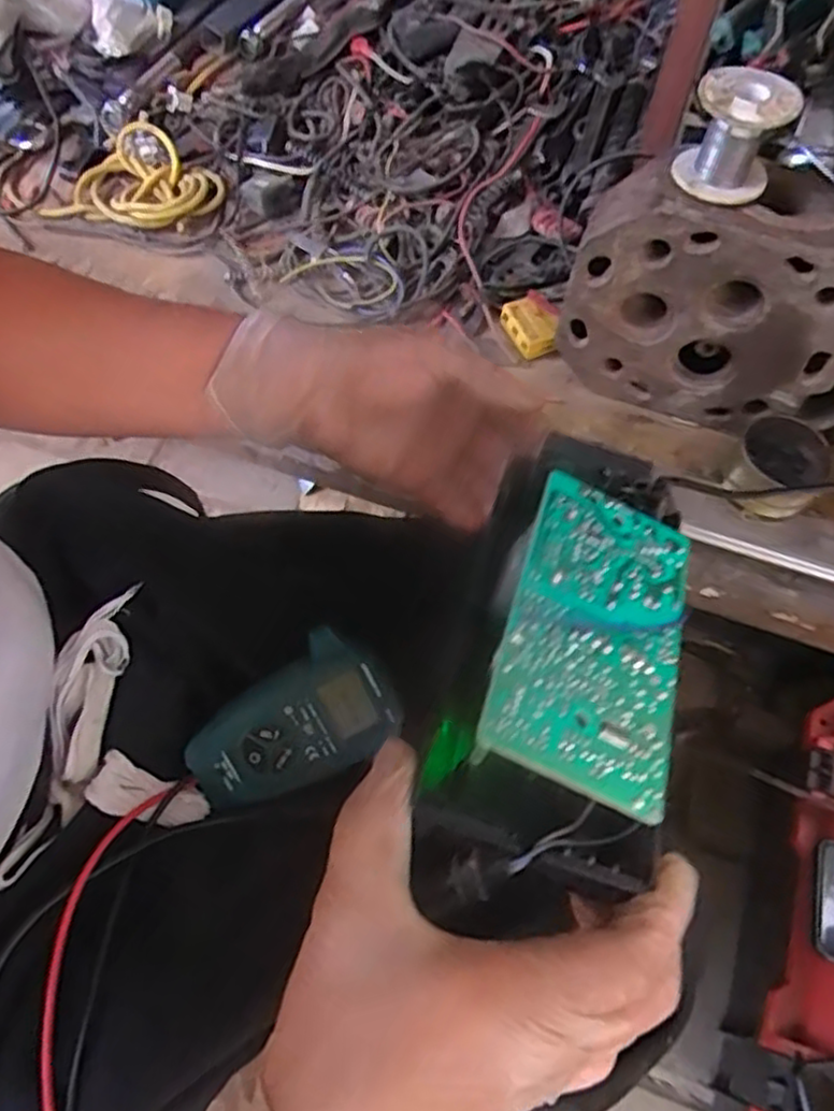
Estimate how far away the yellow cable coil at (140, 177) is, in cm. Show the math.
Edges: (38, 209), (219, 208)
Real size ≈ 16.5 cm
Apparent size = √((219 − 38)² + (209 − 208)²) = 181 px
Focal length ≈ 730 px
Depth = focal length × real size / apparent size = 730 × 16.5 / 181 = 66.5 cm
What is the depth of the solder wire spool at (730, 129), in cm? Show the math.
Edges: (759, 68), (713, 204)
Real size ≈ 8.3 cm
Apparent size = √((759 − 713)² + (204 − 68)²) = 144 px
Depth = focal length × real size / apparent size = 730 × 8.3 / 144 = 42.1 cm
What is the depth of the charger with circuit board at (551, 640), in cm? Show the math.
Edges: (552, 434), (493, 893)
Real size ≈ 17.8 cm
Apparent size = √((552 − 493)² + (893 − 434)²) = 463 px
Depth = focal length × real size / apparent size = 730 × 17.8 / 463 = 28.1 cm
